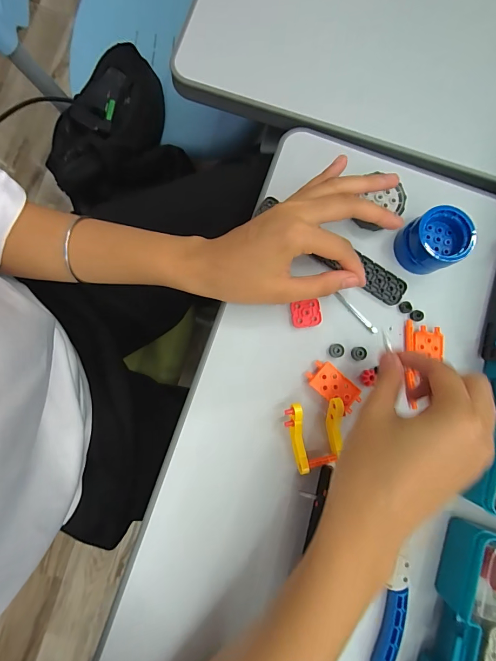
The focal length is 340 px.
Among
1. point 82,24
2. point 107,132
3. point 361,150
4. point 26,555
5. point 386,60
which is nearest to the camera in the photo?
point 26,555

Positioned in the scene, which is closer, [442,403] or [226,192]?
[442,403]

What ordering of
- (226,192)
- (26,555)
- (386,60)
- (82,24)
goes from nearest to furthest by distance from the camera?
(26,555) < (226,192) < (386,60) < (82,24)

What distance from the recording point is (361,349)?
0.985 feet

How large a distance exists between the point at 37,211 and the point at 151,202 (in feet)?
0.41

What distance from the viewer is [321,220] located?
0.856 feet

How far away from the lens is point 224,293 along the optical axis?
27.8cm

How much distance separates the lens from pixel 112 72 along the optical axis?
0.58m

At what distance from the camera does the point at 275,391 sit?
29.6cm

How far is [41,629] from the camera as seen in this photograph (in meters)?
0.80

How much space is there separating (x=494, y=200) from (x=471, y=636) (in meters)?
0.36

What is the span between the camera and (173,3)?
76.8 centimetres

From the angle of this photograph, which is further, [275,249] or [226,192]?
[226,192]

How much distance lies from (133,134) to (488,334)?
0.60m

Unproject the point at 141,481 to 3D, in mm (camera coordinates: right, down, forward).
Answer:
(-127, 179, 407)

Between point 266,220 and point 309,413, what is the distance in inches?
6.42

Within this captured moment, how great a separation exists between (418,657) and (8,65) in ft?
4.77

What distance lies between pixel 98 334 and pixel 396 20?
53.7 centimetres

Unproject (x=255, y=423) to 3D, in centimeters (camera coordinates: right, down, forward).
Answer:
(0.6, 7.9, 29.2)

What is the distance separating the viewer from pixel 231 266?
10.31 inches

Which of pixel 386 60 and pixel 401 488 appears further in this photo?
pixel 386 60

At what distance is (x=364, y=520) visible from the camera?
0.623 ft

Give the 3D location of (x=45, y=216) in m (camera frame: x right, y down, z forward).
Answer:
(-0.184, -0.103, 0.311)
